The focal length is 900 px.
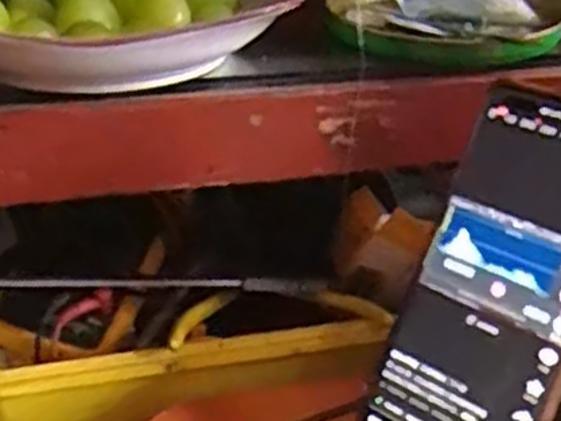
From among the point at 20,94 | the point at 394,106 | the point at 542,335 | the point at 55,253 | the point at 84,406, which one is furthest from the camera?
the point at 55,253

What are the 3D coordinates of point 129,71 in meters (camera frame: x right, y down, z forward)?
(-0.067, -0.062, 0.405)

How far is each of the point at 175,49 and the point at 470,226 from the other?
0.148 metres

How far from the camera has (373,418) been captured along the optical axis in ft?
1.282

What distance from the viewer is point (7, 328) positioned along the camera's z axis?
55.1 centimetres

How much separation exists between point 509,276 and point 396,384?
0.222 feet

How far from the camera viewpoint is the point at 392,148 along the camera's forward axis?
47.4 centimetres

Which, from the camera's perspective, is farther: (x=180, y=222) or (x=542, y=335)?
(x=180, y=222)

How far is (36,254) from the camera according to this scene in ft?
1.965

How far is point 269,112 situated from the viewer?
1.482 feet

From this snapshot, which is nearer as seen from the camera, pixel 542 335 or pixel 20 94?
pixel 542 335

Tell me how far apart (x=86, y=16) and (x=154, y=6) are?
38mm

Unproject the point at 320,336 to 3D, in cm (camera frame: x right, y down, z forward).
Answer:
(2.4, 7.7, 54.6)

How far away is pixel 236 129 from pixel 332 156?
0.055 m

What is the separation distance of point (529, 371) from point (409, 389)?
0.052m

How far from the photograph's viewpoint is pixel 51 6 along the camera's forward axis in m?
0.442

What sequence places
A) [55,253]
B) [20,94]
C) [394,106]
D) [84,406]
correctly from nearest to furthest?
[20,94] → [394,106] → [84,406] → [55,253]

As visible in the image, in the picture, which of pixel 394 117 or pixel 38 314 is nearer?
pixel 394 117

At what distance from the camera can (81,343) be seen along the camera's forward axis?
56.5 cm

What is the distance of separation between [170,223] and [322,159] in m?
0.177

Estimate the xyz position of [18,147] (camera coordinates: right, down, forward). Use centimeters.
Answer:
(-12.3, -2.9, 42.2)

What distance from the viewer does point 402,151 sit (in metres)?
0.476

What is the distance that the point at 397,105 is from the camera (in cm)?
46.1
